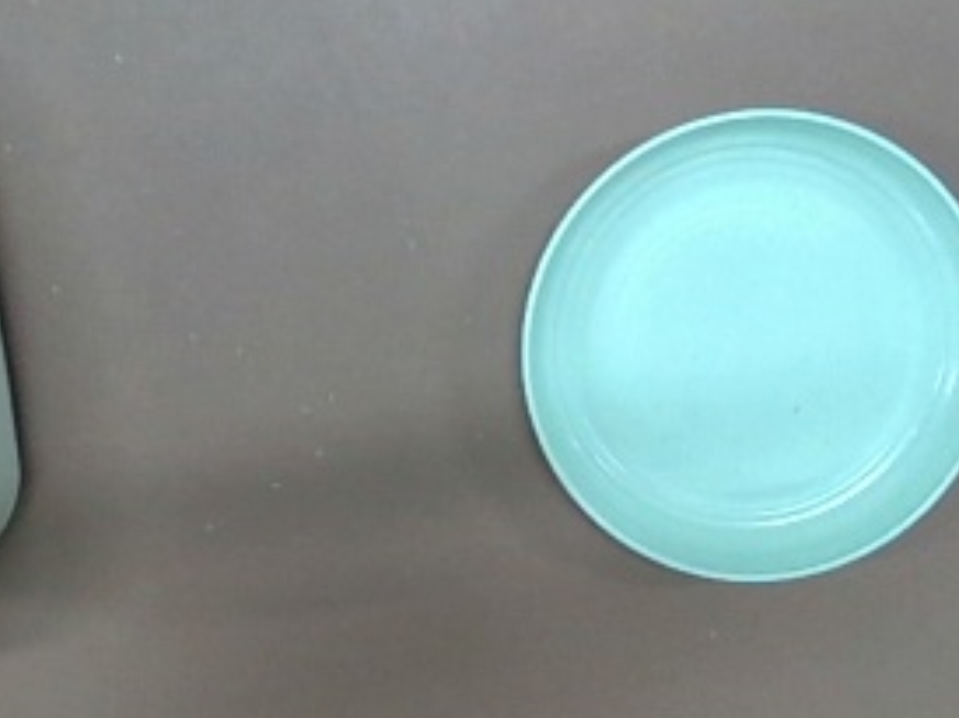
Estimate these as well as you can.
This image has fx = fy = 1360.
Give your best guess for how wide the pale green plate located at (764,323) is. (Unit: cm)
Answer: Roughly 19.9 centimetres
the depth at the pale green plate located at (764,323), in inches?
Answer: Roughly 22.8 inches
